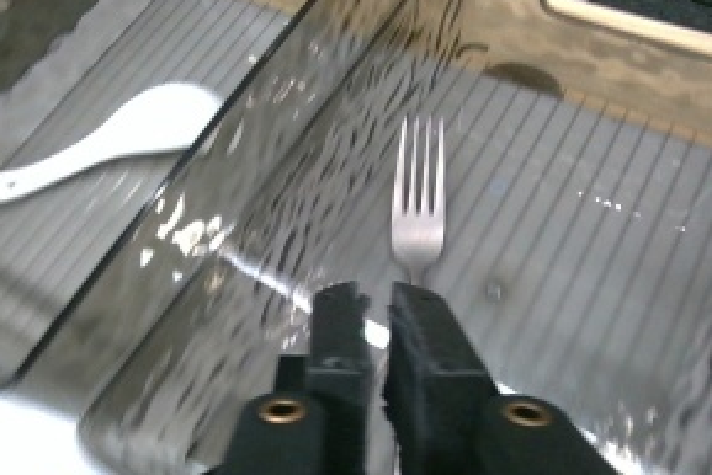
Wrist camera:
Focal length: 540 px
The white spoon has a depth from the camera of 10.6 inches.
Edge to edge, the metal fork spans 0.9 inches.
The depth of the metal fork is 9.7 inches.
